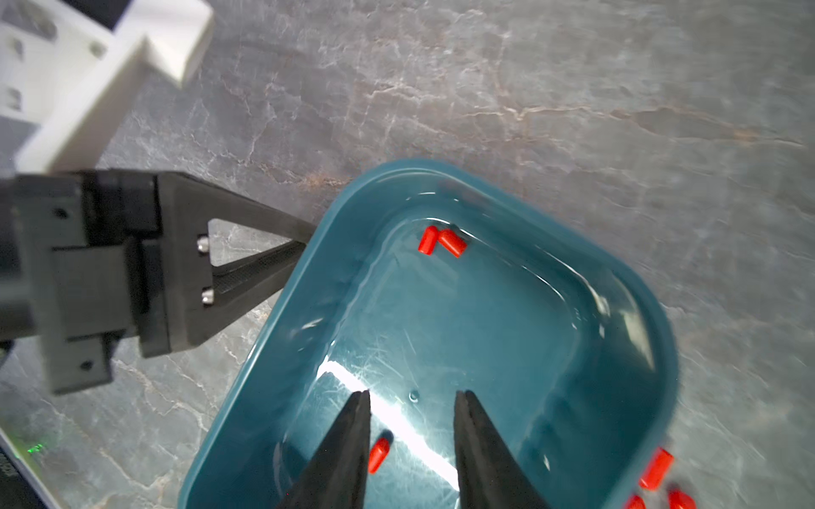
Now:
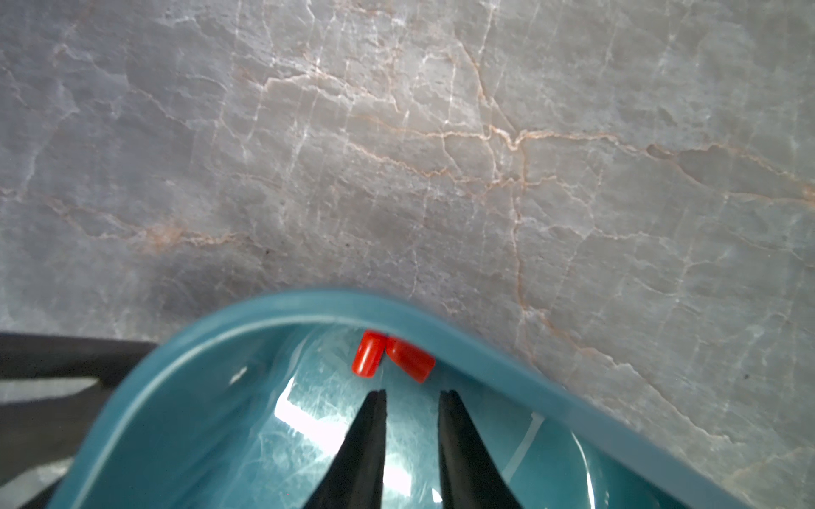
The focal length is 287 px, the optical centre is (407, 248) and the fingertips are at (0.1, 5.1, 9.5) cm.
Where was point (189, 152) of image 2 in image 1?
[330, 135]
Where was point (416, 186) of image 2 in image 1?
[457, 146]
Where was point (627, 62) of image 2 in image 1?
[596, 59]
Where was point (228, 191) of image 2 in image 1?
[350, 155]
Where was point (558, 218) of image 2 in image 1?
[550, 160]
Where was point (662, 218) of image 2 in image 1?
[624, 157]
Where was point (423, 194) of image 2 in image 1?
[461, 150]
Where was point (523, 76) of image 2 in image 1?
[526, 75]
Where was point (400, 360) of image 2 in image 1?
[446, 244]
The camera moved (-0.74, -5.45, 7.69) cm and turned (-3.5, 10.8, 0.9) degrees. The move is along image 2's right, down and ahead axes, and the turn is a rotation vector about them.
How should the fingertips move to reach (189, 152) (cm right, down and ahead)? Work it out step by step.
In image 1: (330, 135)
Lens distortion: small
Without the rotation = (330, 135) rotated by (3.5, -10.8, -0.9) degrees = (263, 107)
Shift in x = 263 − 189 = 74 px
Pixels from centre = 263 − 407 = -144 px
Depth = (focal length × move right − pixels from centre × move ahead) ÷ shift = (287 × (-0.74) − (-144) × 7.69) ÷ 74 = (-212.38 − (-1107.36)) ÷ 74 = 894.98 ÷ 74 = 12.1 cm
Right of the camera ≈ -9.3 cm
Down from the camera ≈ -3.8 cm
From the fingertips = (right, down, depth) − fingertips = (-9.3, -3.8, 12.1) − (0.1, 5.1, 9.5) = (-9.4, -8.9, 2.6) cm
Between the fingers? no
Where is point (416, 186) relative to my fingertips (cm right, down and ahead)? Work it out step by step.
In image 1: (457, 146)
Lens distortion: small, but non-square pixels can throw off triangulation
Depth by eye ≈ 11.9 cm
Right of the camera ≈ 0.4 cm
Down from the camera ≈ -2.4 cm
From the fingertips = (right, down, depth) − fingertips = (0.4, -2.4, 11.9) − (0.1, 5.1, 9.5) = (0.3, -7.5, 2.4) cm
Between the fingers? no
